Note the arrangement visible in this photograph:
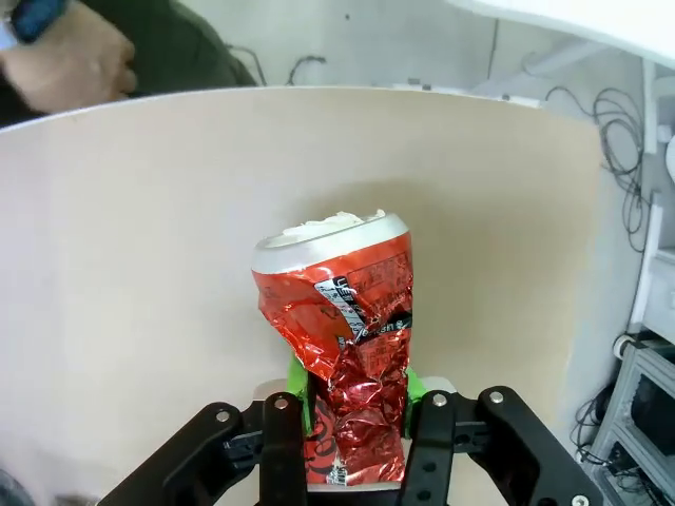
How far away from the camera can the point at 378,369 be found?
0.122 metres

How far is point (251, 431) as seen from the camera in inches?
3.88

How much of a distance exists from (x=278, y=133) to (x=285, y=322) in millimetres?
88

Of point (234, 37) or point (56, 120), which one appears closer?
point (56, 120)

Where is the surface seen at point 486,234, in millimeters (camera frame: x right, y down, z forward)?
(71, -12, 172)

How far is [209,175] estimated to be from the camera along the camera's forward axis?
0.553ft

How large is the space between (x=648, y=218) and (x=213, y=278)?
141.1 cm

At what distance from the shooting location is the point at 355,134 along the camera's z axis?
162mm

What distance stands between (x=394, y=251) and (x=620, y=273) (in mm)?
1329

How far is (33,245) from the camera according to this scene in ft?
0.595

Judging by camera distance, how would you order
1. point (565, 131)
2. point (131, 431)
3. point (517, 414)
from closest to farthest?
point (517, 414) → point (565, 131) → point (131, 431)

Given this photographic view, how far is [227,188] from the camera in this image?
0.557 ft

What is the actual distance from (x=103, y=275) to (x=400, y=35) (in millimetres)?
1062

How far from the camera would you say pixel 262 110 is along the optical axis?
0.161 meters

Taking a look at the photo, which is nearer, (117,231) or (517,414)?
(517,414)

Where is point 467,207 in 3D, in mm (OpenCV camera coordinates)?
(60, -25, 169)

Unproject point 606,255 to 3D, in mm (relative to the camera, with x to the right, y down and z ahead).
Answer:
(885, -16, 1041)

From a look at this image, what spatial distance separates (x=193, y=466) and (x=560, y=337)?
0.188 metres

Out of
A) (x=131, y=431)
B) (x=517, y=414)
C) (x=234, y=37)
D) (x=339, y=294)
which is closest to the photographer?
(x=517, y=414)

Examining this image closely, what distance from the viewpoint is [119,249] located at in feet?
0.589

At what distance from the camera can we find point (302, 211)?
17.1cm

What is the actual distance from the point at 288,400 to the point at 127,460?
200mm

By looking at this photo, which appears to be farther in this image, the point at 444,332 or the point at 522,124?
the point at 444,332
